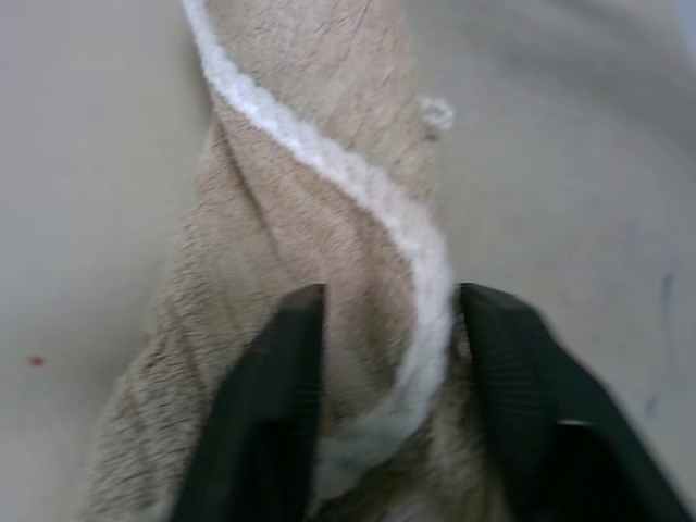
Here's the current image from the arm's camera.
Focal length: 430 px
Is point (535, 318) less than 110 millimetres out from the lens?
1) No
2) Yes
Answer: 2
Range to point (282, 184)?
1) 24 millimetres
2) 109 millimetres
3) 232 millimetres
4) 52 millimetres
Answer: 2
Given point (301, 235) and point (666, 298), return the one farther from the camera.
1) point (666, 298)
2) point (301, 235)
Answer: 1
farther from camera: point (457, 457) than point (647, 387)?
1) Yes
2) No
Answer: 2
